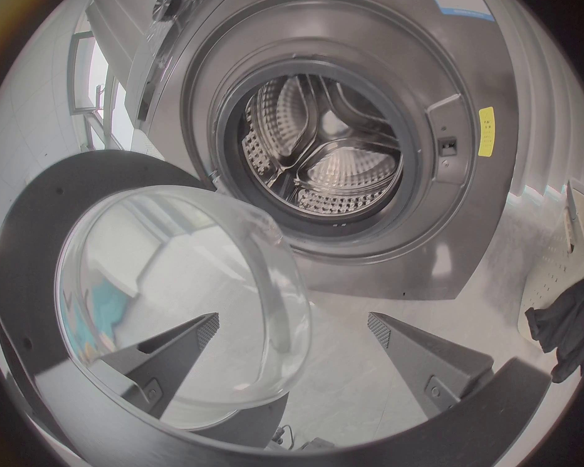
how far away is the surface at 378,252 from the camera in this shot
Its depth is about 300 millimetres.
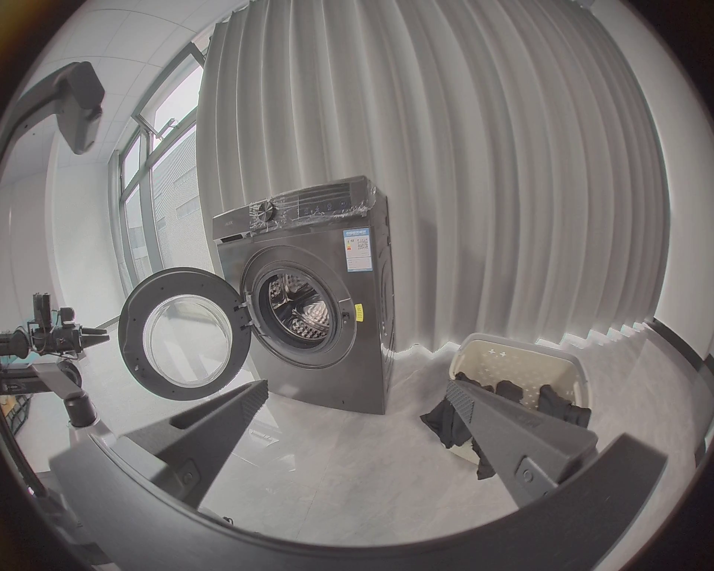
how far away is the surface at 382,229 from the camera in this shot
Its depth is about 632 millimetres.
